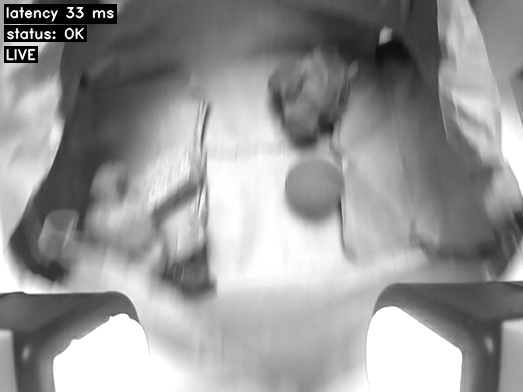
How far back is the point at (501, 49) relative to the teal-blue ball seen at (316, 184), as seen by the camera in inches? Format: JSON {"estimate_in": 1.2}
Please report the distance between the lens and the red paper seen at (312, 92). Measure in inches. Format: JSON {"estimate_in": 8.0}
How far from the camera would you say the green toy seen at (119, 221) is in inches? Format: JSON {"estimate_in": 6.8}
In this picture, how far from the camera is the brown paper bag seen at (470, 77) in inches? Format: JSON {"estimate_in": 5.9}
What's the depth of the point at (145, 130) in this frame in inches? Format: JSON {"estimate_in": 9.3}
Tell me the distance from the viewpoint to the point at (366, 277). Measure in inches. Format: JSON {"estimate_in": 8.7}
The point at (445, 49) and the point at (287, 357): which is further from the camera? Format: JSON {"estimate": "point at (287, 357)"}
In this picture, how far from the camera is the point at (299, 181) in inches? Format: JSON {"estimate_in": 8.1}
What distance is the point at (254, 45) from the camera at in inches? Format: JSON {"estimate_in": 9.6}
